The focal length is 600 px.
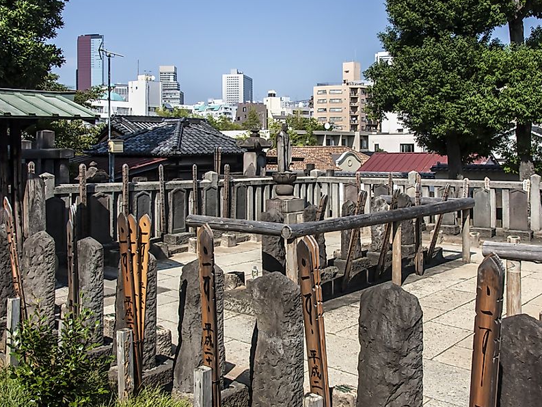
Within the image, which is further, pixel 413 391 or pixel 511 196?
pixel 511 196

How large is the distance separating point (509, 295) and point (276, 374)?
8.42 feet

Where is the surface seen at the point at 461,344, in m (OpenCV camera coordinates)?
(2.35, 1.74, 7.25)

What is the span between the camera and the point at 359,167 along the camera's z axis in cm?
4016

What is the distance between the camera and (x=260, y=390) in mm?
4446

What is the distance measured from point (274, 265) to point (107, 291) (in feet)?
9.72

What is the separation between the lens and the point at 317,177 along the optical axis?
18.0 meters

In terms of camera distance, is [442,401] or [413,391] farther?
[442,401]

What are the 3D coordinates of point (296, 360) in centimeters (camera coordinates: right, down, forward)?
(18, 113, 433)

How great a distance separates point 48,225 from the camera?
11366 millimetres

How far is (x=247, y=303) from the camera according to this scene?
885cm

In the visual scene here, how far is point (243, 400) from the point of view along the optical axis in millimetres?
4549

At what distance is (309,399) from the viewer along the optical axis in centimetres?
382

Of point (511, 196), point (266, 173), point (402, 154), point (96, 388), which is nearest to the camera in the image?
point (96, 388)

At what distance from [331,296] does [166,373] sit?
15.0ft

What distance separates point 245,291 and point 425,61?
13.5 meters

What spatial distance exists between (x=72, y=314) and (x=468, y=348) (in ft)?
15.1

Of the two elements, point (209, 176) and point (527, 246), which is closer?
point (527, 246)

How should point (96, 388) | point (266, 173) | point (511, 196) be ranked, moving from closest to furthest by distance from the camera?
point (96, 388) → point (511, 196) → point (266, 173)

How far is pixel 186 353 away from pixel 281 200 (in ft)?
35.4

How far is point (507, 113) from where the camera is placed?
60.6 feet

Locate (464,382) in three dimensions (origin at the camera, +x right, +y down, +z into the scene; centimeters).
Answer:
(198, 184, 604)

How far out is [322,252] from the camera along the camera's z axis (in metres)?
10.4
